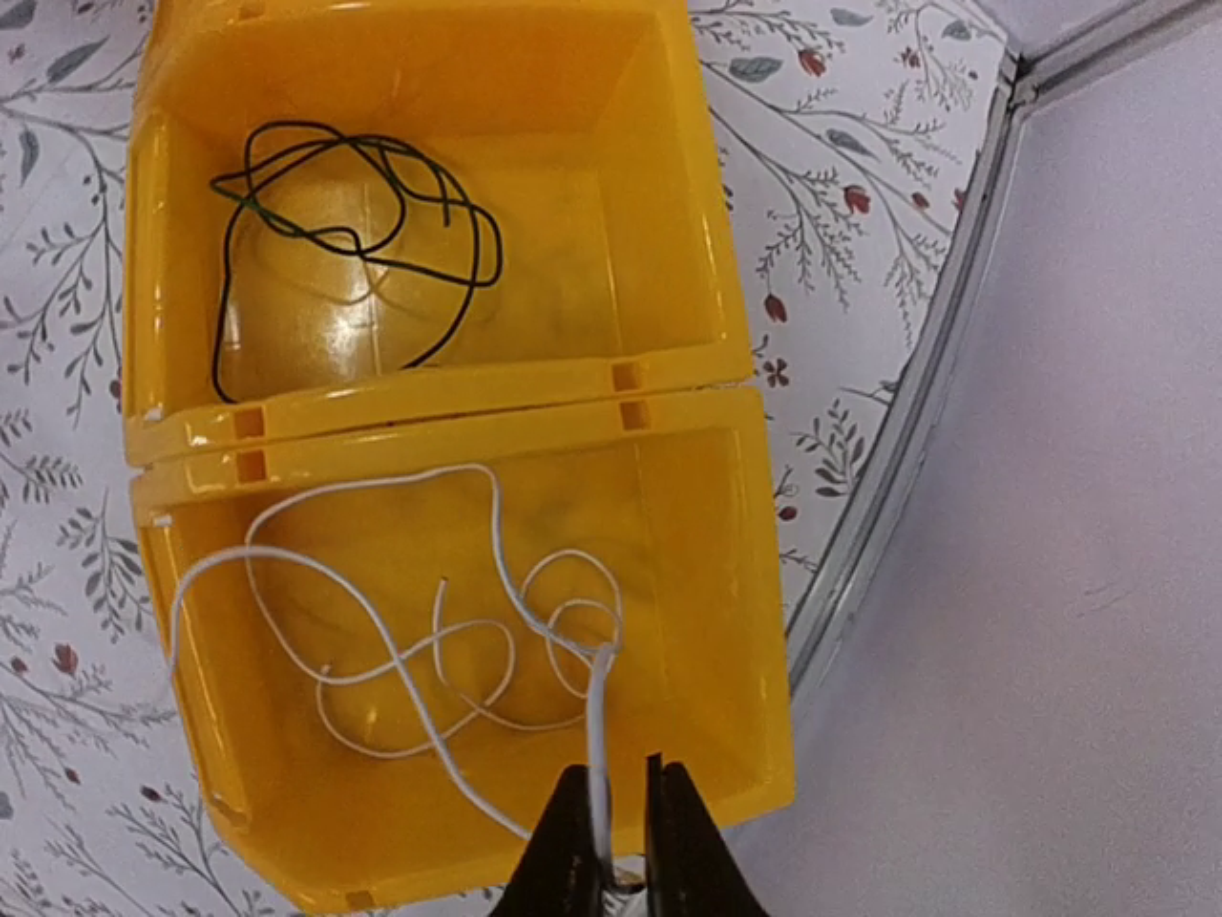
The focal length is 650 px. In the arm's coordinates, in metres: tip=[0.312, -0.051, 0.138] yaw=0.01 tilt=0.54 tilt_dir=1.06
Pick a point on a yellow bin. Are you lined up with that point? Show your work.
Yellow bin: at (562, 106)
Going straight down, the gripper lands at: (513, 619)
Offset right in the image ≈ 0.015 m
Offset up in the image ≈ 0.177 m
Image right, in the arm's axes = (cos(yaw), sin(yaw)) = (cos(0.01), sin(0.01)) = (1.000, 0.010)
Image up, in the arm's axes = (-sin(yaw), cos(yaw)) = (-0.010, 1.000)
Move = offset right × image right + offset up × image up = 0.015 × (1.000, 0.010) + 0.177 × (-0.010, 1.000) = (0.013, 0.177) m
New position = tip + move = (0.312, -0.051) + (0.013, 0.177) = (0.325, 0.126) m
Length of the move = √(0.013² + 0.177²) = 0.177 m
Lined up (within 0.02 m)? 0.177 ≥ 0.02, so no
